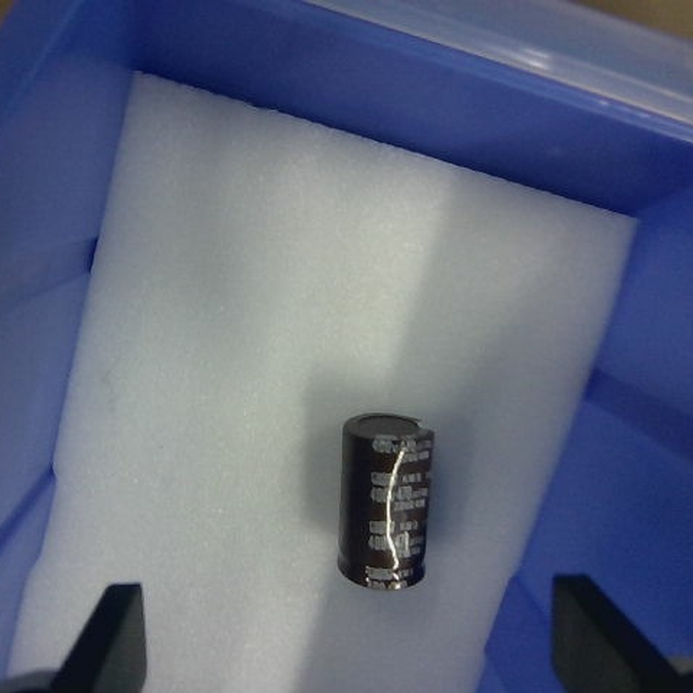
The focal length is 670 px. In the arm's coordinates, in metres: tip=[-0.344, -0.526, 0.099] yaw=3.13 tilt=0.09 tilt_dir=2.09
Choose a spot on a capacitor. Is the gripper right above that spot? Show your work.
Capacitor: at (387, 451)
Where the gripper would land: (312, 450)
Gap right in the image ≈ 0.024 m
Gap up in the image ≈ 0.009 m
Image right, in the arm's axes = (cos(yaw), sin(yaw)) = (cos(3.13), sin(3.13)) = (-1.000, 0.012)
Image up, in the arm's axes = (-sin(yaw), cos(yaw)) = (-0.012, -1.000)
Move = gap right * image right + gap up * image up = 0.024 * (-1.000, 0.012) + 0.009 * (-0.012, -1.000) = (-0.024, -0.009) m
Target = tip + move = (-0.344, -0.526) + (-0.024, -0.009) = (-0.368, -0.535) m
Distance to move = sqrt((-0.024)^2 + (-0.009)^2) = 0.026 m
Lined up (within 0.02 m)? 0.026 >= 0.02, so no
